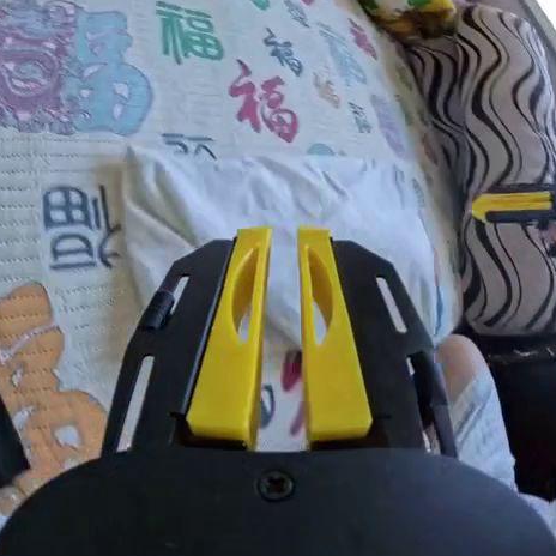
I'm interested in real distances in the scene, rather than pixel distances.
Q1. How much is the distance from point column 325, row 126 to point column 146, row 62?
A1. Approximately 0.289 metres

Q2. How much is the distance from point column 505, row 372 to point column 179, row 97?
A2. Approximately 0.860 metres

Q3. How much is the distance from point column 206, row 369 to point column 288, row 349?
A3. Approximately 0.282 metres

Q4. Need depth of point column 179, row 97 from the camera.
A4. Approximately 0.318 metres

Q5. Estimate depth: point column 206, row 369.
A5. Approximately 0.076 metres

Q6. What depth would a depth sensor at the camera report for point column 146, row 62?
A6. Approximately 0.294 metres

